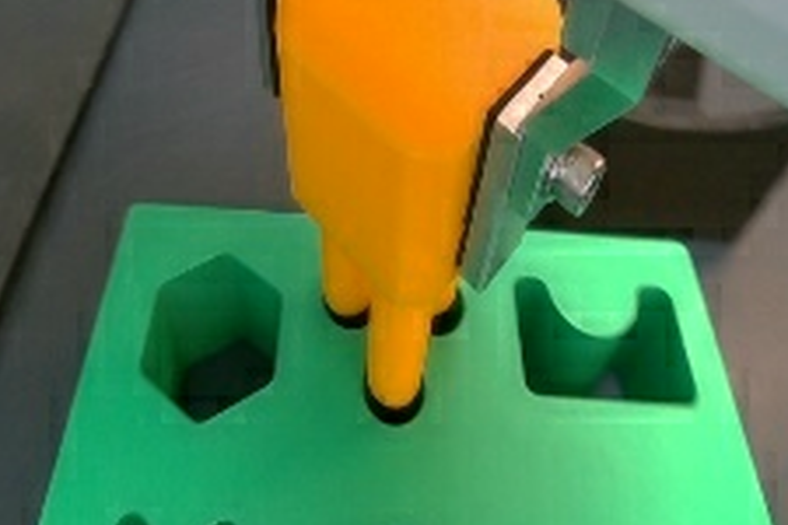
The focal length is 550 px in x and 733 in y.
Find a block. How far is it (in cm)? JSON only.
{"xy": [576, 467], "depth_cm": 17.9}
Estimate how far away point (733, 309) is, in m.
0.269
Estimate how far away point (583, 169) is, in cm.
10.7
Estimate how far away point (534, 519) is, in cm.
17.2
